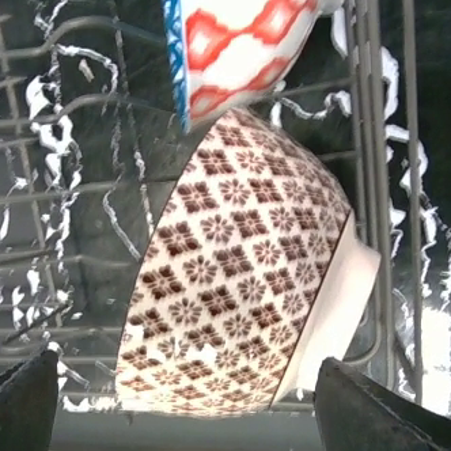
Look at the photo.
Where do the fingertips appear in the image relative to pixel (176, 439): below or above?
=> Above.
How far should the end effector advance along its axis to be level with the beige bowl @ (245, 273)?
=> About 0.019 metres.
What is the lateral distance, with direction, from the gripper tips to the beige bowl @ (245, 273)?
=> Right 0.018 metres.
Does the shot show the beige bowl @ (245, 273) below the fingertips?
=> No.
